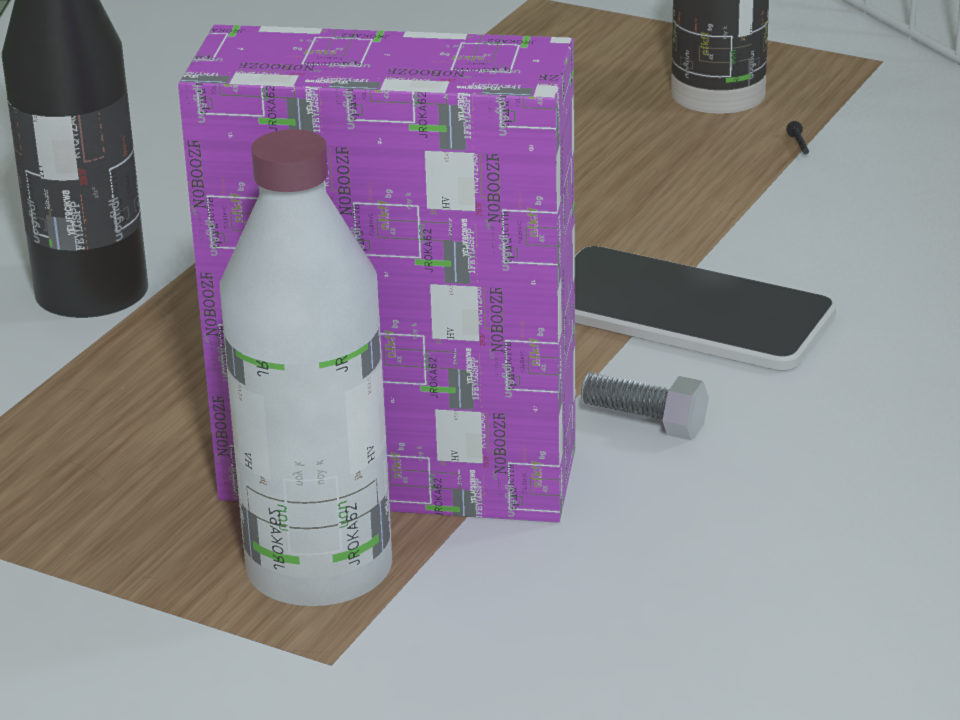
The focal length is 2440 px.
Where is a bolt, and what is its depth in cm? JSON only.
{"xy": [796, 133], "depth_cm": 141.5}
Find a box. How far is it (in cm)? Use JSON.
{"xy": [432, 231], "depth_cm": 102.8}
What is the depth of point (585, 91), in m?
1.486
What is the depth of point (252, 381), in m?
0.998
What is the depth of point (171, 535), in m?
1.097
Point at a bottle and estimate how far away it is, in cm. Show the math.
Location: (306, 386)
Opposite edges: (285, 130), (325, 604)
Apparent size = √((325 − 285)² + (604 − 130)²) = 476 px
Real size ≈ 20.9 cm
Distance = focal length × real size ÷ apparent size = 2440 × 20.9 ÷ 476 = 107.1 cm
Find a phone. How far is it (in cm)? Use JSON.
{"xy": [698, 308], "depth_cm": 124.2}
